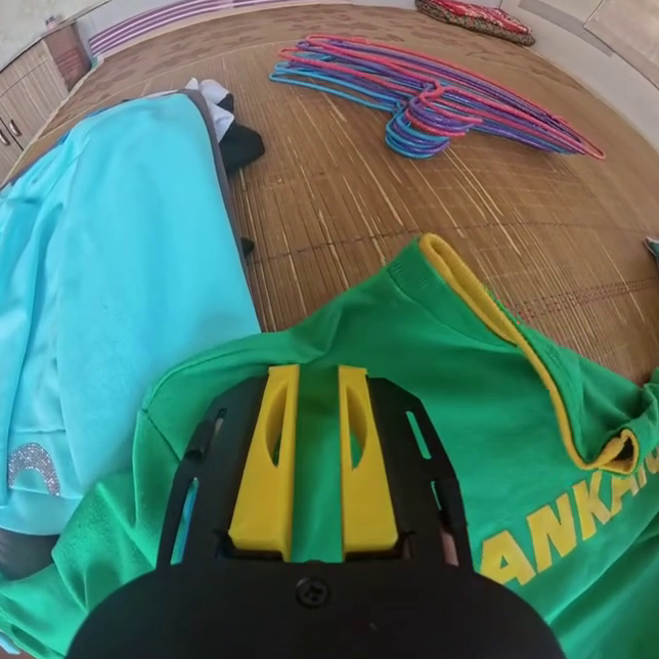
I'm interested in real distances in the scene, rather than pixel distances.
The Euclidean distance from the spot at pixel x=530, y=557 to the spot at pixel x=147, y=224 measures 0.386 m.
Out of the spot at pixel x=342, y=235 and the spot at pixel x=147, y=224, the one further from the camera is the spot at pixel x=342, y=235.
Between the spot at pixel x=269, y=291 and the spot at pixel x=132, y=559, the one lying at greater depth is the spot at pixel x=269, y=291.
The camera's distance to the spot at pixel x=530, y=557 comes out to 0.138 m.
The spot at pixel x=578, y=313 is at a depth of 0.238 m.
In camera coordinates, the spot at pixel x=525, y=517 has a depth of 0.152 m.
